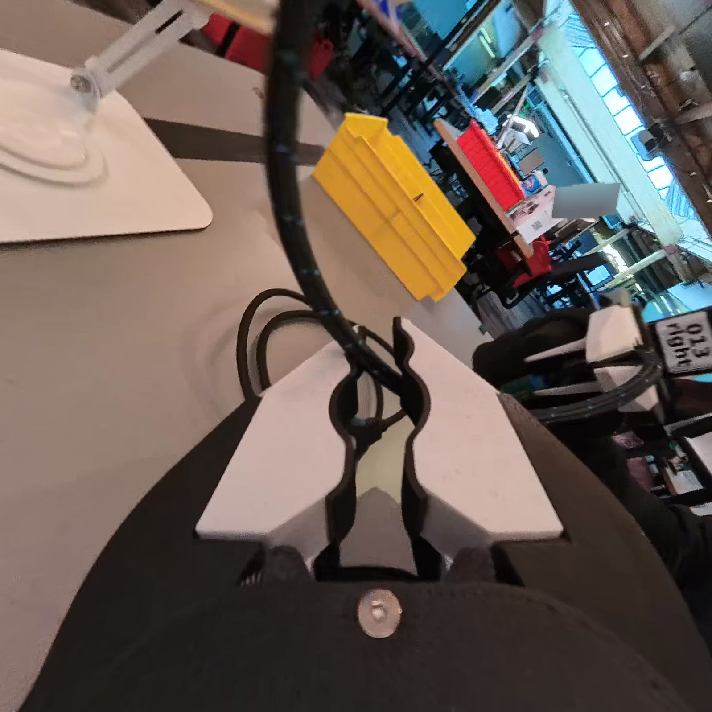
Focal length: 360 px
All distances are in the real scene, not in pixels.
The spot at pixel <333, 48> lies at a distance from the spot at pixel <217, 278> of about 357.1 cm.
The camera sees the spot at pixel <217, 278> at a depth of 33.5 cm.
The distance from the camera to the spot at pixel <14, 514> is 17.6 cm.
From the viewpoint of this photo, the spot at pixel <333, 48> is 297.6 cm away.
